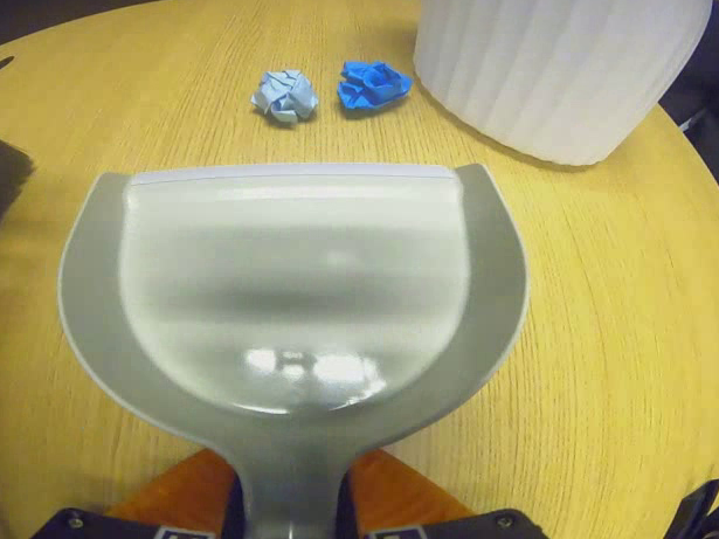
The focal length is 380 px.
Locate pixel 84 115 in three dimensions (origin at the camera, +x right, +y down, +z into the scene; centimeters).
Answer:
(-21.3, -14.6, 21.7)

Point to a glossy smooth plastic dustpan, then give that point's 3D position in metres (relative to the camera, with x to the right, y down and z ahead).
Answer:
[290, 290], at (-0.031, 0.011, 0.168)

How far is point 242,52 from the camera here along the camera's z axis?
269 mm

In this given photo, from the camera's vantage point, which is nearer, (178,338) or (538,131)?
(178,338)

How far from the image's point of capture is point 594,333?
18.5 centimetres

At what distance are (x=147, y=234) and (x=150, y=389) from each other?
0.09 meters

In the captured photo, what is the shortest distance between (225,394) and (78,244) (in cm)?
10.6

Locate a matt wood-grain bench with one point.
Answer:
(652,313)

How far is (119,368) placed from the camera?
0.407ft

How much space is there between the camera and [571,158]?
0.23 metres

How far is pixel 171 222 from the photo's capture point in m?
0.18

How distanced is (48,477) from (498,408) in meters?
0.23

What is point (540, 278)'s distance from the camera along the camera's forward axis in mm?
196

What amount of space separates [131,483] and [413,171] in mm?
224

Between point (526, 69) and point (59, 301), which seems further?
point (526, 69)

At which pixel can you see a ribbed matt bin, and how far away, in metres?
[553, 47], 0.153 metres

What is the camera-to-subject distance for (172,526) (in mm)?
67

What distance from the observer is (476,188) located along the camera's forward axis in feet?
0.61

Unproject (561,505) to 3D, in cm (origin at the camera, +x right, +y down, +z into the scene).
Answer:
(11.5, 13.5, 13.7)

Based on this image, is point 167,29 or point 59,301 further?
point 167,29
